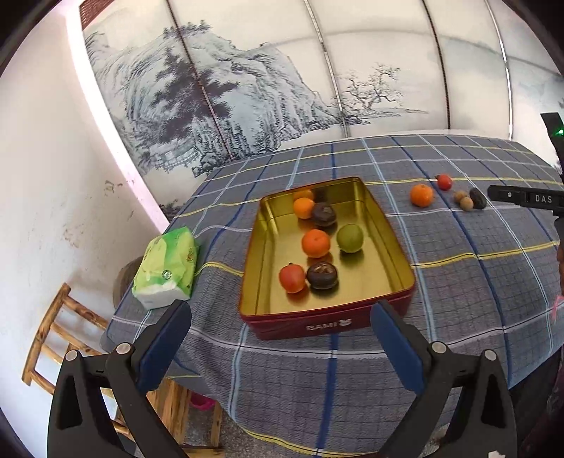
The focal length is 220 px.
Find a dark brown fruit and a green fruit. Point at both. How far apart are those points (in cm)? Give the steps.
Dark brown fruit: at (322, 276), depth ≈ 24.3 cm
Green fruit: at (349, 236), depth ≈ 26.7 cm
Gap in the image plane ≈ 6.1 cm
Depth gap = 26.7 - 24.3 = 2.4 cm
Total distance = √(gap in the image plane² + depth gap²) = √(6.1² + 2.4²) = 6.6 cm
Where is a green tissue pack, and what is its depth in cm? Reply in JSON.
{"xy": [163, 279], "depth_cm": 28.8}
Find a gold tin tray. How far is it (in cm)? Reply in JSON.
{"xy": [374, 272], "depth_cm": 24.9}
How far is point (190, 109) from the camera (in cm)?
71.4
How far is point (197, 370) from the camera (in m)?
0.204
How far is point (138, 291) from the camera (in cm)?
27.6
